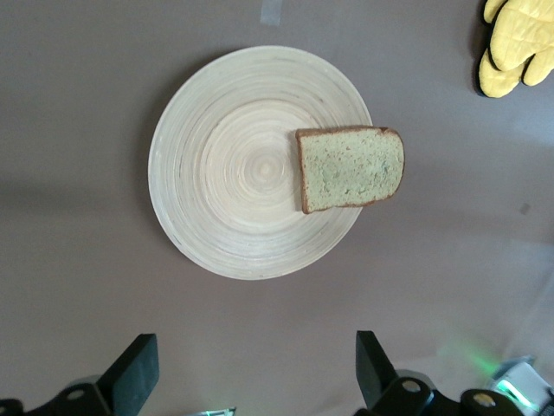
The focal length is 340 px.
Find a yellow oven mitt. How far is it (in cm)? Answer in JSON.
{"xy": [518, 43], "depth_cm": 49.6}
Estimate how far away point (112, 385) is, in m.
0.113
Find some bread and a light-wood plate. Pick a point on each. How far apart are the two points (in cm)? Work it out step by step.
Bread: pixel (351, 169), depth: about 45.0 cm
Light-wood plate: pixel (222, 164), depth: about 42.3 cm
Gap in the image plane: about 16.9 cm
Depth gap = 45.0 - 42.3 = 2.7 cm
Total distance = sqrt(gap in the image plane^2 + depth gap^2) = sqrt(16.9^2 + 2.7^2) = 17.1 cm
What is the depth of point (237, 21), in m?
0.379
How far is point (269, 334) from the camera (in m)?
0.581
